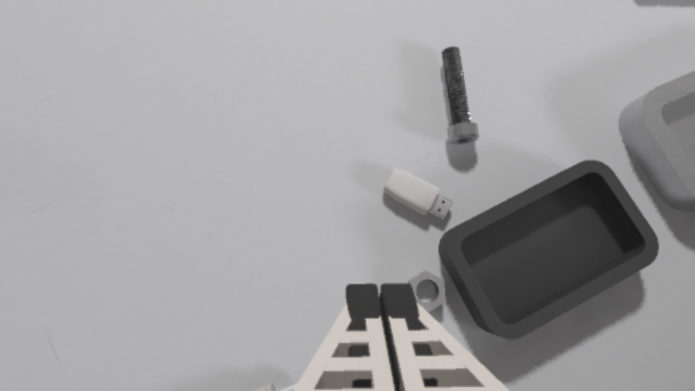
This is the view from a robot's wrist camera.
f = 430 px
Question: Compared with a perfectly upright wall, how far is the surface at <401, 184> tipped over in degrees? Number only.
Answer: 87

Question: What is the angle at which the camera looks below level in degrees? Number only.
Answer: 80

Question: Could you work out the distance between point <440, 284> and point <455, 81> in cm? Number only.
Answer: 8

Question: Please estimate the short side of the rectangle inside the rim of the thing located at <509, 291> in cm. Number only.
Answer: 3

